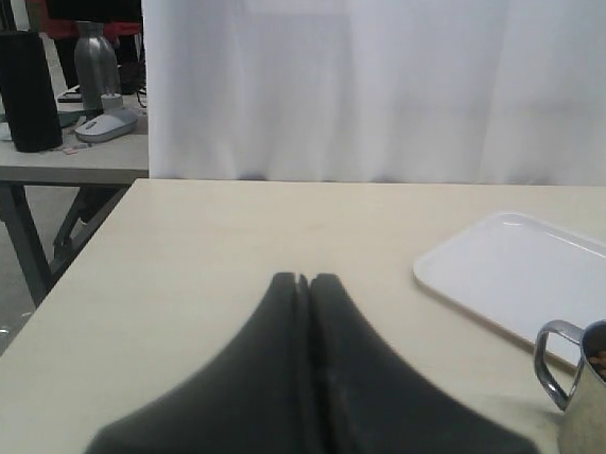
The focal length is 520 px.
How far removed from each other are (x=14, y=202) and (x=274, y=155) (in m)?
0.51

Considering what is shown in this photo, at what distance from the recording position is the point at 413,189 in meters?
0.70

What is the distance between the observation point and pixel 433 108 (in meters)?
0.66

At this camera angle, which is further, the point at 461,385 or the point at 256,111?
the point at 256,111

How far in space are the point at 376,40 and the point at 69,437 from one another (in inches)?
20.07

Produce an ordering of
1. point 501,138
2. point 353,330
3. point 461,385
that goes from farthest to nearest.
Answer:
1. point 501,138
2. point 461,385
3. point 353,330

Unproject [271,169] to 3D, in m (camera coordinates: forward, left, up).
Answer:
(0.728, 0.045, 0.081)

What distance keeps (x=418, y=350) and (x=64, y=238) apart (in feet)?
2.97

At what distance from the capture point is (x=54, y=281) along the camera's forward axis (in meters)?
1.06

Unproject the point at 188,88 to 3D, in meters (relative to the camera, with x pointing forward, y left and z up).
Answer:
(0.672, 0.148, 0.180)

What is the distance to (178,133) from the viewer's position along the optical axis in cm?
70.7

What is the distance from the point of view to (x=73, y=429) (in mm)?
367

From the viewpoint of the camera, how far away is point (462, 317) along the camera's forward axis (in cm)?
46.3

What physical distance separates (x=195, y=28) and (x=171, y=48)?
0.04 metres

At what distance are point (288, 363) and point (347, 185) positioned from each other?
651 millimetres

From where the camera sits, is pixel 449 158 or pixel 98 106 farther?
pixel 98 106

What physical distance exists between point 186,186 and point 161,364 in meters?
0.35

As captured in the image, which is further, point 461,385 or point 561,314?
point 561,314

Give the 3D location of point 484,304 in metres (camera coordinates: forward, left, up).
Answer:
(0.476, -0.164, -0.070)

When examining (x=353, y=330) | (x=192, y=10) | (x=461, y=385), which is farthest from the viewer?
(x=192, y=10)

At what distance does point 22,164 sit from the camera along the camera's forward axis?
839 mm

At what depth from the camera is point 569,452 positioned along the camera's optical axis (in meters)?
0.33

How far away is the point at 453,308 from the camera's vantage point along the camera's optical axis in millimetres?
475
